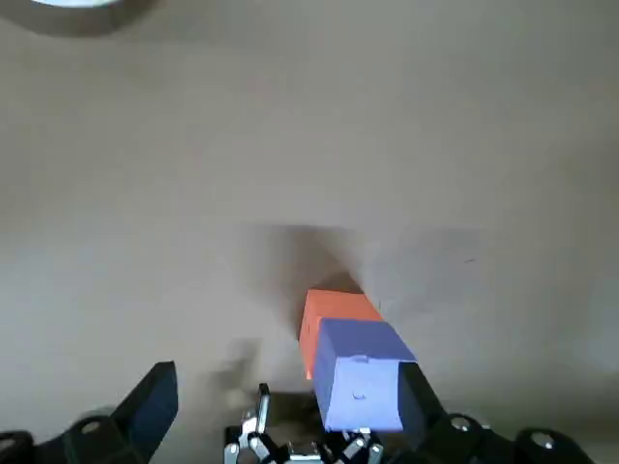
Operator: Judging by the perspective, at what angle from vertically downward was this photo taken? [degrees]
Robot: About 16°
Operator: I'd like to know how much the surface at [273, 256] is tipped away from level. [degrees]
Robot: About 0°
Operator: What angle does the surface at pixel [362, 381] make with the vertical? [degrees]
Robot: About 88°
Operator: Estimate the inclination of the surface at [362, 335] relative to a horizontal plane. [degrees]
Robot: About 89°
